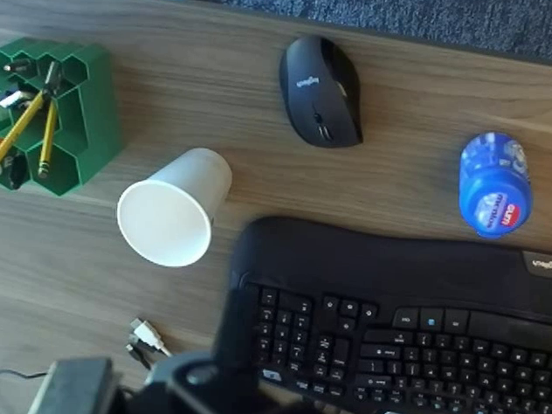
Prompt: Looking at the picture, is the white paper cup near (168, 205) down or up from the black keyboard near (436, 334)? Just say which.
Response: up

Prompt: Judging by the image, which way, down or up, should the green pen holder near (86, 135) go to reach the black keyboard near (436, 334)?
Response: down

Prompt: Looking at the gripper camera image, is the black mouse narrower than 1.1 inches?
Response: No

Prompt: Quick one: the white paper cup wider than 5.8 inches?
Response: No

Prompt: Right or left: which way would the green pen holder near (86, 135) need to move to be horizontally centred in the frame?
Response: right

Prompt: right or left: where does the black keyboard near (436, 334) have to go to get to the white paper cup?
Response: left

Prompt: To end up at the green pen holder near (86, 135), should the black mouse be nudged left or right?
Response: left

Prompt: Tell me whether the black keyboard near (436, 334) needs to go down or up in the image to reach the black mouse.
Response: up

